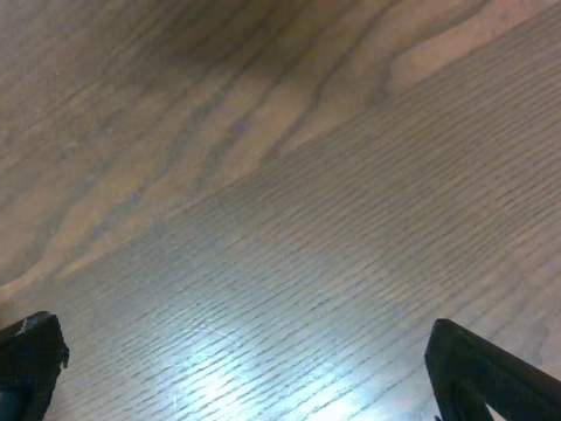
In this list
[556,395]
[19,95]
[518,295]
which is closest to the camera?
[556,395]

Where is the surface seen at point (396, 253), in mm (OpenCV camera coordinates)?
(66, 25, 227)

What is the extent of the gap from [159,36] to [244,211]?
0.359ft

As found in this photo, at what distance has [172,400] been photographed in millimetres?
229

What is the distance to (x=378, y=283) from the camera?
228mm

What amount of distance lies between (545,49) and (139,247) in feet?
0.822

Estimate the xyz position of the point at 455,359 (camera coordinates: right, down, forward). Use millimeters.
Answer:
(38, 33, 88)

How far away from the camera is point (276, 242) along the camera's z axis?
222 millimetres

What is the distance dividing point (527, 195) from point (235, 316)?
0.590 ft

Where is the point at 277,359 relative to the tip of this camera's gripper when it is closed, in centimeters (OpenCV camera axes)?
(0.8, 5.5, 13.5)

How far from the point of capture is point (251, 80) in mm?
212

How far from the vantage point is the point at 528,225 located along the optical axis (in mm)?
229

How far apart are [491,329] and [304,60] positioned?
0.621 ft

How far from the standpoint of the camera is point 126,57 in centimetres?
20.6

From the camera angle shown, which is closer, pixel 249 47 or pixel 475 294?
pixel 249 47

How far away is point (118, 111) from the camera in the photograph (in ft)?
0.684

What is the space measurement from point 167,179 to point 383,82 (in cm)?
13.3

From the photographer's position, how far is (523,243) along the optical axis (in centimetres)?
23.0

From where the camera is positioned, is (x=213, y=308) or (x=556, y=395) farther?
(x=213, y=308)

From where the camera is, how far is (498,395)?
0.076m

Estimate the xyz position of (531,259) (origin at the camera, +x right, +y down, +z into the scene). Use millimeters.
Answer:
(142, 28, 232)

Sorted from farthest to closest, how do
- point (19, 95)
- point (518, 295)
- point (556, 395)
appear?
1. point (518, 295)
2. point (19, 95)
3. point (556, 395)

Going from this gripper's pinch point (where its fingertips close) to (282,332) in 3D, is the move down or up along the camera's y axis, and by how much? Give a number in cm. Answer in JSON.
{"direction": "down", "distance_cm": 3.9}

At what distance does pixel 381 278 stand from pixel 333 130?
0.296 ft

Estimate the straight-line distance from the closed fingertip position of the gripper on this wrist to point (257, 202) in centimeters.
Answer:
13.1

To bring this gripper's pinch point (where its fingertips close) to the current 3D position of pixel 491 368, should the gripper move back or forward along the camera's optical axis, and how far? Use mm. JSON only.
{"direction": "back", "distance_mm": 17}

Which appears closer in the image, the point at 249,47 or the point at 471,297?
the point at 249,47
